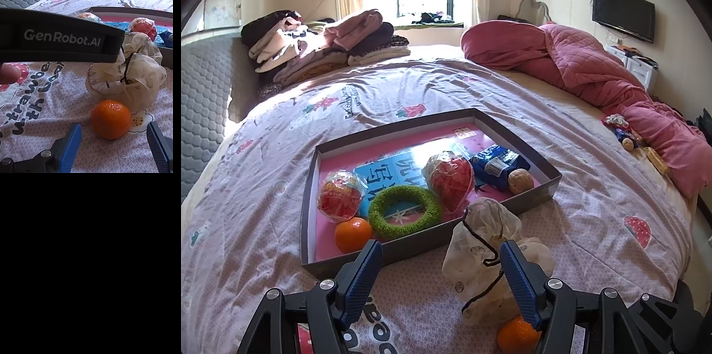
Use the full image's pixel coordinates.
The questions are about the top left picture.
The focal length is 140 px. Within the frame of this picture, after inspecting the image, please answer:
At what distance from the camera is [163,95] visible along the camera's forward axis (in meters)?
0.158

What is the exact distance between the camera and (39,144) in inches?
5.77

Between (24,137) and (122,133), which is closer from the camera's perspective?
(122,133)

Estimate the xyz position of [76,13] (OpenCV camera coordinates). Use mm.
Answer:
(-43, -238, 430)

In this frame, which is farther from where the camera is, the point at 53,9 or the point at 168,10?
the point at 53,9

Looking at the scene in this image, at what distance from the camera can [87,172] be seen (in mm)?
118

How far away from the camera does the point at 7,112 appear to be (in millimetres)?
189

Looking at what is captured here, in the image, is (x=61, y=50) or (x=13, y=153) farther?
(x=13, y=153)

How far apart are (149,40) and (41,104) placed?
16.4 centimetres

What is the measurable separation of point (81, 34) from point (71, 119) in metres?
0.118

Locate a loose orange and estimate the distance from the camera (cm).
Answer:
[110, 119], 12.8 cm

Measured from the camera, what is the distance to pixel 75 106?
0.176m

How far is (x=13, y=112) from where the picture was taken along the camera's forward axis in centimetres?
18.9

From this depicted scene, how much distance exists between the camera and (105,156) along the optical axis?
0.127m

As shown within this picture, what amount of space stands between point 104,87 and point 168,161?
10.1 cm

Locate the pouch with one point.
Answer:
[128, 74]

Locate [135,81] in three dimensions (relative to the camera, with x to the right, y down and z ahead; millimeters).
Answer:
(49, -5, 139)

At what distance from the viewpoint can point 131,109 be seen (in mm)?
146

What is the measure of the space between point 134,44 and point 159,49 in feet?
0.161
